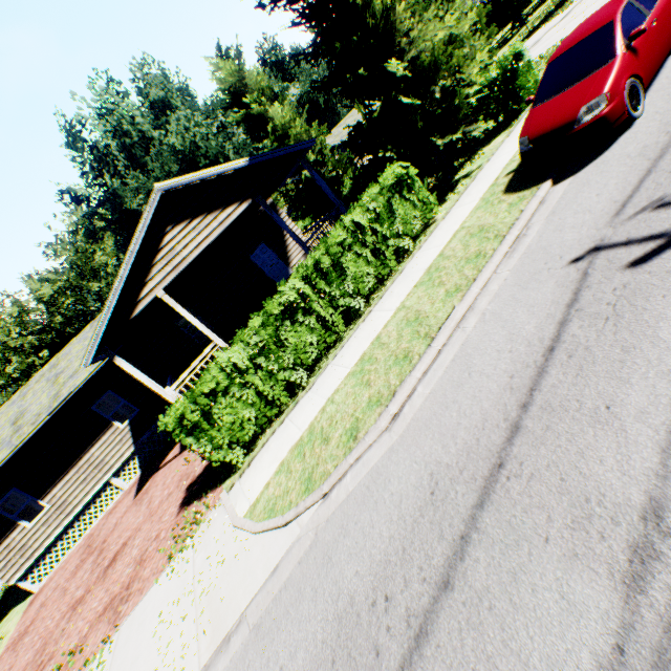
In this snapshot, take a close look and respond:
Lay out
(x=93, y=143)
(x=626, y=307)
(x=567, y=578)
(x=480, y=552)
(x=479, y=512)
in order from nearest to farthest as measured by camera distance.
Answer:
(x=567, y=578) → (x=480, y=552) → (x=479, y=512) → (x=626, y=307) → (x=93, y=143)

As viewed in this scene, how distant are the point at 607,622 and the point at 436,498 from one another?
169cm

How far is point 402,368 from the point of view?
595cm

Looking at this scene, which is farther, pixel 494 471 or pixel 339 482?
pixel 339 482

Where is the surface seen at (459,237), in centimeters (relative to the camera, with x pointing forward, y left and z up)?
(807, -299, 236)

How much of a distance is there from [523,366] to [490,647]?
2855 millimetres

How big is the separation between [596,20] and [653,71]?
1.58 meters

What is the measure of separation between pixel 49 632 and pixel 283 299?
1185cm

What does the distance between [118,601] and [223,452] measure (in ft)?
13.9

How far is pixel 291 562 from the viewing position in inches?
185

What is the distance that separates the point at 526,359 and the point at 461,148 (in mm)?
13873

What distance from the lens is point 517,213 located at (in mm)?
6863

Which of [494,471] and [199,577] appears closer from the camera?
[494,471]

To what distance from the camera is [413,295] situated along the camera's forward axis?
769 centimetres

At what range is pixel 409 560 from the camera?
3.52 metres

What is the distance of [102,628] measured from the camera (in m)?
7.50

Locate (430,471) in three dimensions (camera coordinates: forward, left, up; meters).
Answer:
(4.13, -1.17, -1.67)

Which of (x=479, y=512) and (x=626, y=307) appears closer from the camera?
(x=479, y=512)

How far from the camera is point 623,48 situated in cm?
613

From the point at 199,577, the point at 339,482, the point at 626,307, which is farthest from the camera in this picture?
the point at 199,577

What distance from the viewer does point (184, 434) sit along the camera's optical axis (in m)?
7.58

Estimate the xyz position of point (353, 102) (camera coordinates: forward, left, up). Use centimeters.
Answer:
(1230, -67, 855)

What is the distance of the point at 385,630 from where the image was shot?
10.5 ft
